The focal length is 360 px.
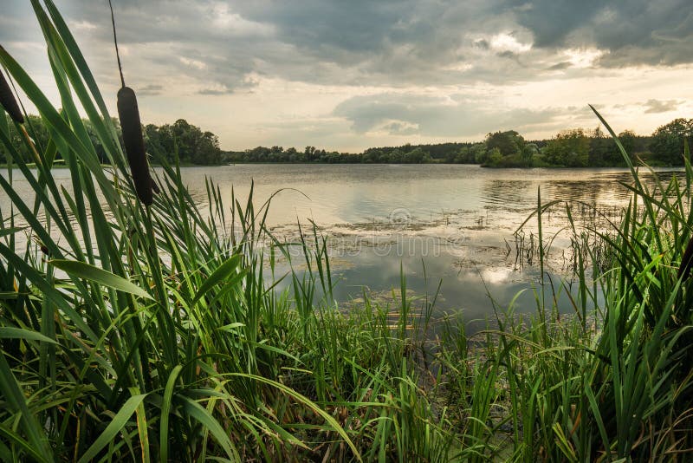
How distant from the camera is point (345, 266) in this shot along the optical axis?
20.3 ft

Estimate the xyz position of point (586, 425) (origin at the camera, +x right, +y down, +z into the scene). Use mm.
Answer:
(689, 557, 1043)

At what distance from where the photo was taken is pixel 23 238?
26.7 feet

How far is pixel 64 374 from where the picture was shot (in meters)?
0.93

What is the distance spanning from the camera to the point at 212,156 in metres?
44.9

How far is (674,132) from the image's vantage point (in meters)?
43.7

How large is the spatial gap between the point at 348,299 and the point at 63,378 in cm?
401

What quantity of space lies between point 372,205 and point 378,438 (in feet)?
44.1

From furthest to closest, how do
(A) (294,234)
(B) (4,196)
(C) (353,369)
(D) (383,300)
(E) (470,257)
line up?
1. (B) (4,196)
2. (A) (294,234)
3. (E) (470,257)
4. (D) (383,300)
5. (C) (353,369)

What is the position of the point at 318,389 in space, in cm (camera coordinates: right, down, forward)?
(-12, 69, 158)

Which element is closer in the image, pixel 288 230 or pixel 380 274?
pixel 380 274

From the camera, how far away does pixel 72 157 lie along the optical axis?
0.63 meters

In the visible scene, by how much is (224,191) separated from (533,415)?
819 inches

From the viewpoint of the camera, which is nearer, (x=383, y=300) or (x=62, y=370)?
(x=62, y=370)

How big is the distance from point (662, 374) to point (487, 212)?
460 inches

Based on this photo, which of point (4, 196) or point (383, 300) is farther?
point (4, 196)

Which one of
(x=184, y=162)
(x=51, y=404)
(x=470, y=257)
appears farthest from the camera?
(x=184, y=162)

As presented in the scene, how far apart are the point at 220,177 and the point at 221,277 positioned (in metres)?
33.8

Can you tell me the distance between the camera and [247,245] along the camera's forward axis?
5.41 feet

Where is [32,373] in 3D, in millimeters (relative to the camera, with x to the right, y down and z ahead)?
(-766, 346, 885)

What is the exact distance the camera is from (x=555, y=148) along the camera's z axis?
51.7 m

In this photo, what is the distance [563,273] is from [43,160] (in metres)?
6.84

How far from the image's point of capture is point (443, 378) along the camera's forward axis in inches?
115
